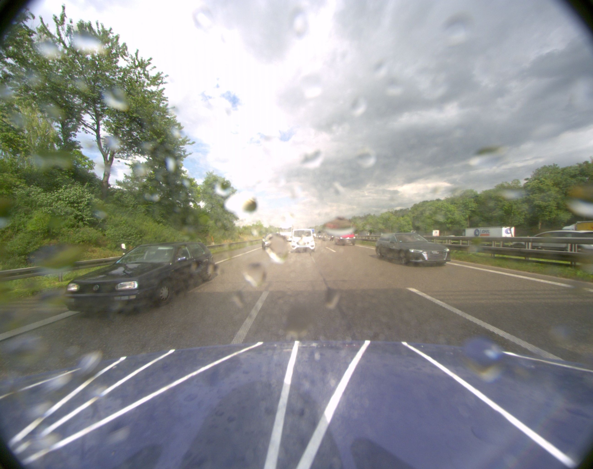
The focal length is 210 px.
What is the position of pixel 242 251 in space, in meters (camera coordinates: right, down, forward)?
(-5.65, 1.52, 21.19)

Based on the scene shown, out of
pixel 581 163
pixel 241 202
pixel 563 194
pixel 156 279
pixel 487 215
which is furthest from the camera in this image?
pixel 487 215

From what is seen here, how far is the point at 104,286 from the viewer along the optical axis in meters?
4.05

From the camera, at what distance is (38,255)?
9.03m

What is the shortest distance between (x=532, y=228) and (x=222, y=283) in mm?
92886

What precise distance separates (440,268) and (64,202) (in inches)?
795

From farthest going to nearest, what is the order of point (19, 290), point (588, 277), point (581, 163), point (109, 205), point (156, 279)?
point (581, 163), point (109, 205), point (19, 290), point (588, 277), point (156, 279)

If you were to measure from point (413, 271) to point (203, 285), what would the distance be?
315 inches

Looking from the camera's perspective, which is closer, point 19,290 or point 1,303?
point 1,303

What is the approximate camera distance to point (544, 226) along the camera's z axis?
6107 centimetres

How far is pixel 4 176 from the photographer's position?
10.8 metres

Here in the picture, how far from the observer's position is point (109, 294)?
390 centimetres

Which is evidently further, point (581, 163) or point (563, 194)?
point (581, 163)

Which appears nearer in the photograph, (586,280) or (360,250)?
(586,280)

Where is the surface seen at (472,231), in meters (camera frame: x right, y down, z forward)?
(52.87, -1.62, 62.94)

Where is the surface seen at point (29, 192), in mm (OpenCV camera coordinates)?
(-14304, -2373, 11099)

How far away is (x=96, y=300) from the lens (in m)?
3.87

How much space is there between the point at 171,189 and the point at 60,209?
41.0 feet

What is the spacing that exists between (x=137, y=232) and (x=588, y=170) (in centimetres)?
9099

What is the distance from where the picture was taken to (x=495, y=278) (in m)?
6.79

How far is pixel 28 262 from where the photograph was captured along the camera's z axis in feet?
28.5

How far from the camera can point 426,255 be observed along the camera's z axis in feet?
28.9

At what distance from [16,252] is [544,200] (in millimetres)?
80045
